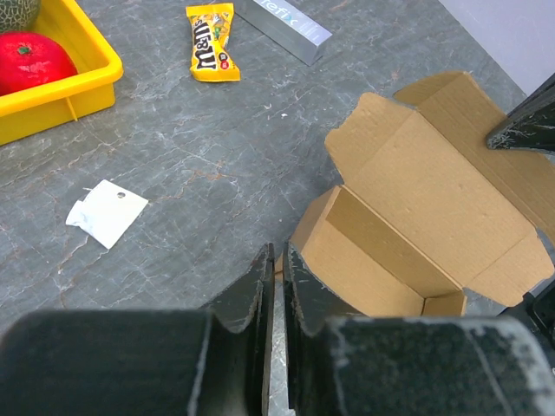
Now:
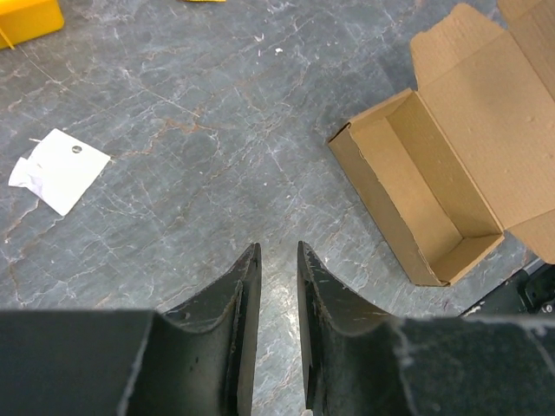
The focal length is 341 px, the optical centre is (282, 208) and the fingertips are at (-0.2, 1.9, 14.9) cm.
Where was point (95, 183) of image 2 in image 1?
[135, 222]
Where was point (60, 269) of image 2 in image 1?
[103, 295]
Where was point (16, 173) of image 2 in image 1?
[72, 215]
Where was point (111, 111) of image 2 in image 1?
[149, 165]
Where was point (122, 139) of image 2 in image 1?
[158, 186]
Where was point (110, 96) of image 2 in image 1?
[149, 153]
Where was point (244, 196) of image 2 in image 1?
[263, 230]
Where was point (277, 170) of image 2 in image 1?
[289, 208]
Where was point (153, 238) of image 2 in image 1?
[185, 268]
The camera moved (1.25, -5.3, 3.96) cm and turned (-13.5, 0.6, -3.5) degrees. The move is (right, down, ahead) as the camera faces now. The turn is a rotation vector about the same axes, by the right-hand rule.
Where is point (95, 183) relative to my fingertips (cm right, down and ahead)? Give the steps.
Same point in image 1: (135, 222)
Lens distortion: small
With the camera's turn undone = (135, 222) rotated by (13.5, -0.6, 3.5) degrees = (129, 131)
Parallax in y = 131 - 183 = -52 px
Pixels from centre = 131 - 208 = -77 px
Depth = (focal length × move down - pixels from centre × move ahead) / parallax = (341 × (-5.3) - (-77) × 3.96) / (-52) = (-1807.3 - (-304.92)) / (-52) = -1502.38 / (-52) = 28.9 cm
Right of the camera ≈ -16.1 cm
Down from the camera ≈ -2.1 cm
Offset = (right, down, depth) - fingertips = (-16.1, -2.1, 28.9) - (-0.2, 1.9, 14.9) = (-15.9, -4.0, 14.0) cm
Between the fingers? no
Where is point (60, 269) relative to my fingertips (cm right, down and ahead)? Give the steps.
Same point in image 1: (103, 295)
Lens distortion: small
With the camera's turn undone = (103, 295) rotated by (13.5, -0.6, 3.5) degrees = (101, 202)
Parallax in y = 202 - 269 = -67 px
Pixels from centre = 202 - 208 = -6 px
Depth = (focal length × move down - pixels from centre × move ahead) / parallax = (341 × (-5.3) - (-6) × 3.96) / (-67) = (-1807.3 - (-23.76)) / (-67) = -1783.54 / (-67) = 26.6 cm
Right of the camera ≈ -17.6 cm
Down from the camera ≈ 4.8 cm
Offset = (right, down, depth) - fingertips = (-17.6, 4.8, 26.6) - (-0.2, 1.9, 14.9) = (-17.4, 2.9, 11.7) cm
Between the fingers? no
